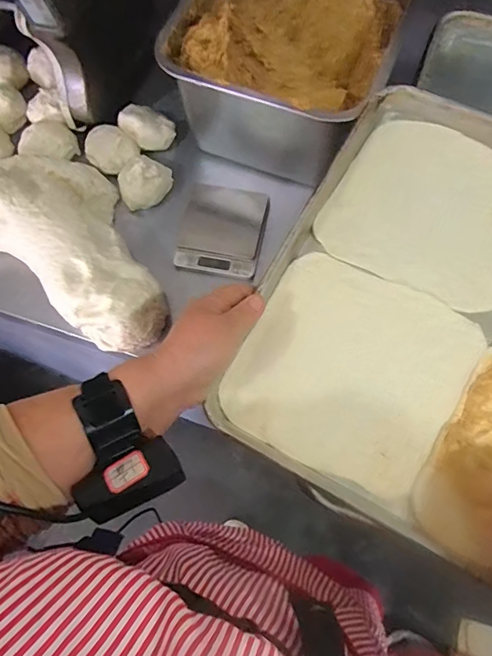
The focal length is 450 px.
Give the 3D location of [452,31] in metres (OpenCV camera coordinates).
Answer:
(0.252, -0.362, 0.550)

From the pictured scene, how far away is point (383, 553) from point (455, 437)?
0.96m

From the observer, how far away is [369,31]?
61.4 centimetres

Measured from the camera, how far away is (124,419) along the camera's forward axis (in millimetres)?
325

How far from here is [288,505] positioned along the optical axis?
125.2 centimetres

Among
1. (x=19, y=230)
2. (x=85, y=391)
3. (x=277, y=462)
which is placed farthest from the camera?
(x=19, y=230)

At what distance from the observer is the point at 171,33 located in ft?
1.74

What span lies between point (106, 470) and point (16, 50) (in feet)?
2.29

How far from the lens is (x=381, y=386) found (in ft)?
1.29

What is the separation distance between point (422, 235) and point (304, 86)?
269 mm

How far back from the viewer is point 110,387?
323 millimetres

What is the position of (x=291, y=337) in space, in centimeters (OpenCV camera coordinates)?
(4.1, 0.9, 41.4)

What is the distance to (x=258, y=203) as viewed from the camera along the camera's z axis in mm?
600

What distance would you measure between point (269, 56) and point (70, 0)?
233 mm

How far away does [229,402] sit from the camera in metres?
0.39

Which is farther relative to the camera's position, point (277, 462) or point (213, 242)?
point (213, 242)

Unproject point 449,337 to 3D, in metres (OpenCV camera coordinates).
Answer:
(0.181, 0.009, 0.402)

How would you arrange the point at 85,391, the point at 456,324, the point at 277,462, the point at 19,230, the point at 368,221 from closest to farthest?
the point at 85,391, the point at 277,462, the point at 456,324, the point at 368,221, the point at 19,230

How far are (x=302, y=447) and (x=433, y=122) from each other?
1.173 ft

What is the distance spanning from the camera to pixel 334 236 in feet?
1.45

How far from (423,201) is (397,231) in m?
0.04

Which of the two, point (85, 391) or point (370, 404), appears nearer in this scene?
point (85, 391)

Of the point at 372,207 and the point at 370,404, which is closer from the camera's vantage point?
the point at 370,404
